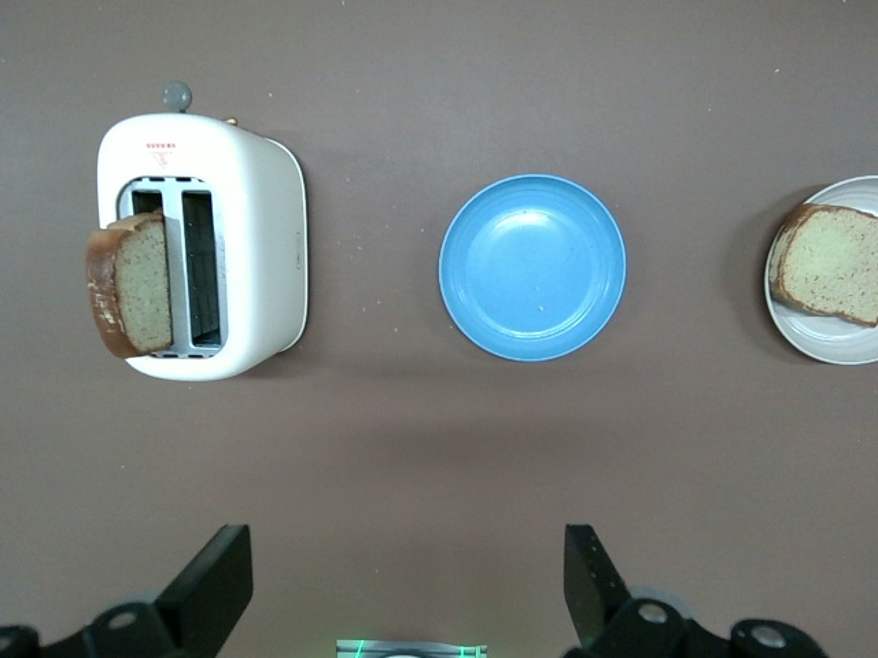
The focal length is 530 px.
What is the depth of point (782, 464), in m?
0.62
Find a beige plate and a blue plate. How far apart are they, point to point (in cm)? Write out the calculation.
Beige plate: at (823, 340), depth ~ 58.1 cm
Blue plate: at (531, 267), depth ~ 58.3 cm
Gap in the image plane ~ 33.3 cm
Depth gap = 58.3 - 58.1 = 0.2 cm
Straight-line distance = sqrt(gap in the image plane**2 + depth gap**2) = sqrt(33.3**2 + 0.2**2) = 33.3 cm
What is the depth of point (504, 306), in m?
0.59
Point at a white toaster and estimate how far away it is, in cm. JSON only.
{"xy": [262, 246], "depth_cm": 45.6}
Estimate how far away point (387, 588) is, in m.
0.67
